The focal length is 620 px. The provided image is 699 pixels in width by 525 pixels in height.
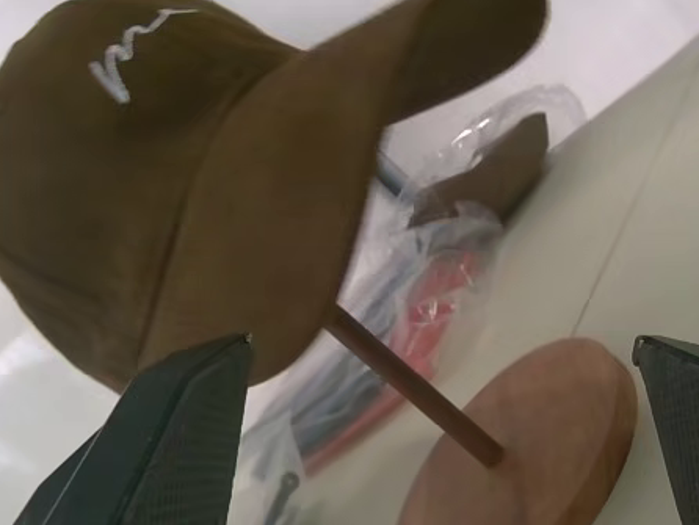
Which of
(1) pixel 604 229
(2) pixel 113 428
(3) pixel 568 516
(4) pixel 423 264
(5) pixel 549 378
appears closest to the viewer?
(2) pixel 113 428

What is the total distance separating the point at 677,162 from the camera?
0.386m

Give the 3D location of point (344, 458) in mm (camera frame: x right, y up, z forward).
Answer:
(-4, -167, 517)

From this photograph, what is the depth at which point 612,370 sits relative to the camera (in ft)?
0.828

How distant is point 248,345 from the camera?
0.332 ft

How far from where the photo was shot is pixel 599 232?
408mm

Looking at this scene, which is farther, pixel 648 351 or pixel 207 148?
pixel 207 148

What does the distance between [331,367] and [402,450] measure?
0.139 meters

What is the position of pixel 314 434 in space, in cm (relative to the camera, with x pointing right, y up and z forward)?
(-3.0, -15.1, 53.4)

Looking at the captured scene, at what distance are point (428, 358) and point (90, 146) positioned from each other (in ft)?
1.028

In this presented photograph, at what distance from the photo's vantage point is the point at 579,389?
10.28 inches

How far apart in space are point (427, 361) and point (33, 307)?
0.294m

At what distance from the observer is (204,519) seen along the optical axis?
78 millimetres

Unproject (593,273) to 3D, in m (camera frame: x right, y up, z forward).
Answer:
(0.149, -0.007, 0.368)

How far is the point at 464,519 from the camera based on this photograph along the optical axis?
0.261 m

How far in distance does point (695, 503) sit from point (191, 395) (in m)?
0.071

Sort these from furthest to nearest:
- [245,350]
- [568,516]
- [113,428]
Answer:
[568,516] → [245,350] → [113,428]

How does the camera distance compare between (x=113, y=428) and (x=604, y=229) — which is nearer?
(x=113, y=428)

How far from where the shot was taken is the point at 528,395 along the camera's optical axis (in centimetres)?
29.5

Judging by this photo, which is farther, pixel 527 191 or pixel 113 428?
pixel 527 191

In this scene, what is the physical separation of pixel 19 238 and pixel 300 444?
361mm

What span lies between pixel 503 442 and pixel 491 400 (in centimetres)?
4.6

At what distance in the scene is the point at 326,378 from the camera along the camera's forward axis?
533mm
